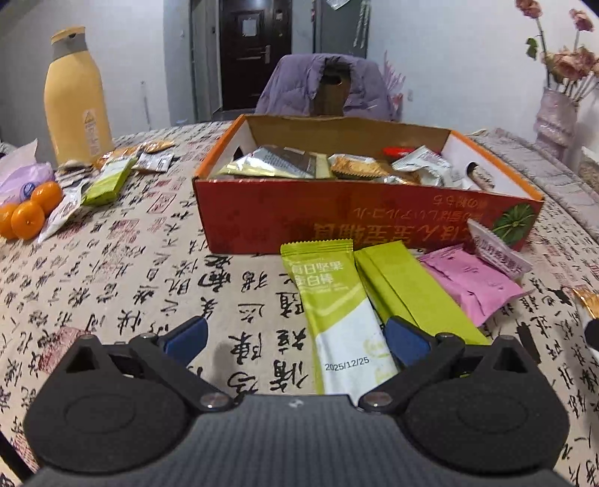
Measured in 3D, the distance from point x=429, y=314 to the green bar located at x=337, y=315 is 53 mm.
The nearer to the camera, of the green bar located at x=337, y=315 and point x=402, y=130, is the green bar located at x=337, y=315.
Point x=402, y=130 and point x=290, y=322 sit about 341 mm from each other.
The image puts point x=365, y=45 at a depth of 2341 mm.
